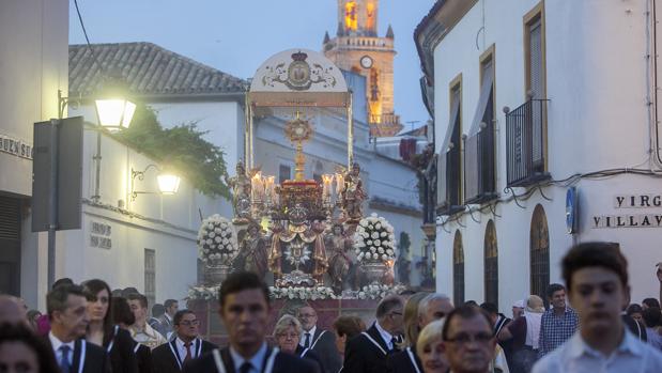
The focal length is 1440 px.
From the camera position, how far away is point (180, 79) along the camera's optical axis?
41594 millimetres

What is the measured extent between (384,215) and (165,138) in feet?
91.1

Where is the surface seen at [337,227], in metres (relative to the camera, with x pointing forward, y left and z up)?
(24.77, -0.11, -0.70)

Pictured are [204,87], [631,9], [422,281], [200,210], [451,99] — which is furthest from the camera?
[422,281]

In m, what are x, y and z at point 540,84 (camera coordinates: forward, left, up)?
(20.56, -2.99, 1.45)

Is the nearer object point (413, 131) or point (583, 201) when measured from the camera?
point (583, 201)

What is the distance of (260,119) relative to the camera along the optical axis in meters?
43.1

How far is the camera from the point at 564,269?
535 cm

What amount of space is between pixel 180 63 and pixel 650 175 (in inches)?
1073

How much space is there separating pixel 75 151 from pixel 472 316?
6.20 meters

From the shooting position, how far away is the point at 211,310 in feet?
76.6

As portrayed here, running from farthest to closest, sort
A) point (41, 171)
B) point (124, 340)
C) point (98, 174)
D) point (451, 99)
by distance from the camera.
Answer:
point (451, 99)
point (98, 174)
point (41, 171)
point (124, 340)

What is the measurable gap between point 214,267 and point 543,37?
7.60 m

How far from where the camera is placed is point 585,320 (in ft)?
16.6

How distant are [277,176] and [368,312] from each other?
2185cm

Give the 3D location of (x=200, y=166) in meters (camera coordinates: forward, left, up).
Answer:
(33.78, 3.05, 0.48)

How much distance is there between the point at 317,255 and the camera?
24344 millimetres

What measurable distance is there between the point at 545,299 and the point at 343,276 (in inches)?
201

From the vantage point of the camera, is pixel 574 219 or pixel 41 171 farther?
pixel 574 219

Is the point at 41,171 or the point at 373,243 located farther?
the point at 373,243

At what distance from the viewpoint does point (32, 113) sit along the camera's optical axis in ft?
55.4

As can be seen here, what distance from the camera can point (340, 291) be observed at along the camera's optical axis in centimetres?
2425

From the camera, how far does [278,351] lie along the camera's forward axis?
5.82 meters
